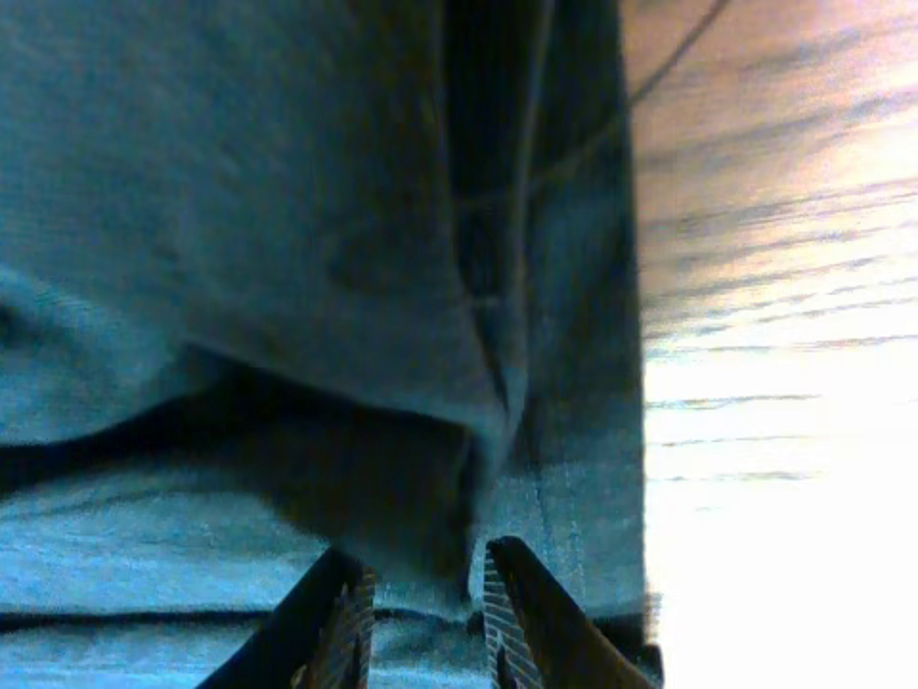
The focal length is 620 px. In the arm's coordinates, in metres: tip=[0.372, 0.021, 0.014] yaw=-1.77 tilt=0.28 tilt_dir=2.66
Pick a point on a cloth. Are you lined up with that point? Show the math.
Cloth: at (153, 222)
Spot straight below the gripper: (429, 526)
Offset right in the image ~ -0.035 m
Offset up in the image ~ 0.050 m
Image right, in the arm's axes = (cos(yaw), sin(yaw)) = (cos(-1.77), sin(-1.77)) = (-0.198, -0.980)
Image up, in the arm's axes = (-sin(yaw), cos(yaw)) = (0.980, -0.198)
Move = offset right * image right + offset up * image up = -0.035 * (-0.198, -0.980) + 0.050 * (0.980, -0.198) = (0.056, 0.024) m
Target = tip + move = (0.372, 0.021) + (0.056, 0.024) = (0.428, 0.045) m
Length of the move = sqrt(0.056**2 + 0.024**2) = 0.061 m
Lined up (within 0.02 m)? 0.061 >= 0.02, so no
